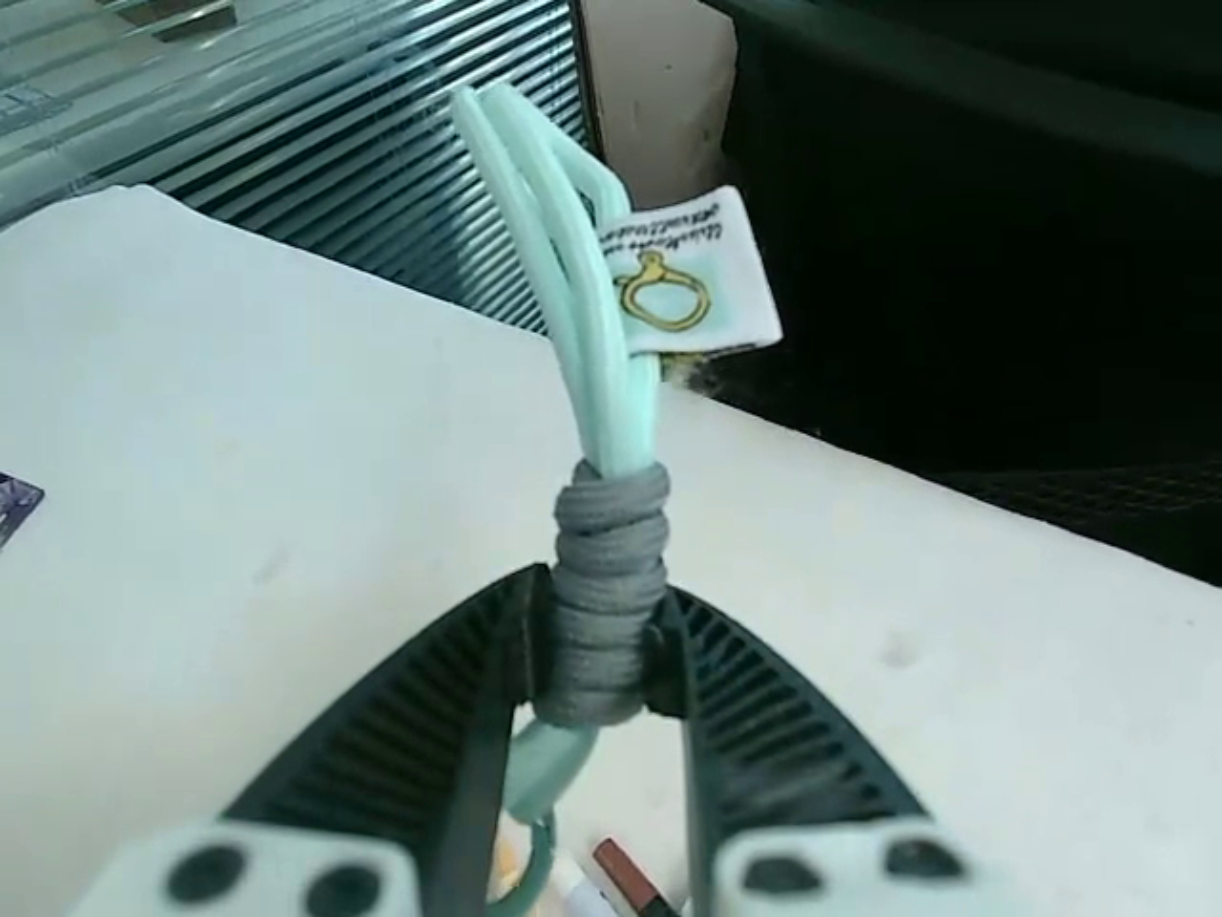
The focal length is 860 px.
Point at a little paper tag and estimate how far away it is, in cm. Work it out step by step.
Pixel: (684, 266)
Edges: (619, 300), (761, 261)
Apparent span = sqrt((761 - 619)^2 + (300 - 261)^2) = 147 px
Physical span ≈ 2.2 cm
Distance from the camera = focal length * physical span / apparent span = 860 * 2.2 / 147 = 12.9 cm
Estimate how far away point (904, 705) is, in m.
0.339
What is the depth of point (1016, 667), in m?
0.349
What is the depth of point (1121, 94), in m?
0.325
